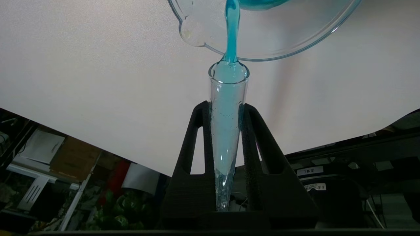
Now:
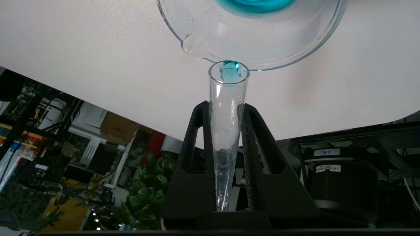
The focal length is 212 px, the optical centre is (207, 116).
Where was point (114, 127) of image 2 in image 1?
[67, 163]
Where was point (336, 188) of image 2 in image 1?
[324, 208]
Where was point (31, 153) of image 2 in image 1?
out of view
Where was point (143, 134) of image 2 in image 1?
[101, 170]
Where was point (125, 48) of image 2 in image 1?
[98, 50]
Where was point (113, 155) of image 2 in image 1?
[63, 196]
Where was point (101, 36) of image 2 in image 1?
[70, 35]
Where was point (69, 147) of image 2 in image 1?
[5, 189]
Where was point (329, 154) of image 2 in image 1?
[312, 172]
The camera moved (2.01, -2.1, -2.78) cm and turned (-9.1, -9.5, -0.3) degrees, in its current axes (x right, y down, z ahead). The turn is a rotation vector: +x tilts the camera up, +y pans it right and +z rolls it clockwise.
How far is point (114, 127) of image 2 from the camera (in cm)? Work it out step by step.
Same point in image 1: (67, 163)
Lens distortion: small
Without the rotation = (67, 163) rotated by (9.1, 9.5, 0.3) degrees = (115, 125)
Parallax in y = 125 - 127 = -2 px, too small to triangulate
Depth by eye ≈ 229.7 cm
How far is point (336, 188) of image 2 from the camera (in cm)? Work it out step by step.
Same point in image 1: (324, 208)
Lens distortion: small
Without the rotation = (324, 208) rotated by (9.1, 9.5, 0.3) degrees = (366, 179)
Parallax in x = 366 - 336 = 30 px
Pixels from centre = 366 - 207 = 159 px
Depth = (focal length × move right - pixels from centre × move ahead) / parallax = (212 × 2.01 - 159 × (-2.78)) / 30 = (426.12 - (-442.02)) / 30 = 868.14 / 30 = 28.9 cm
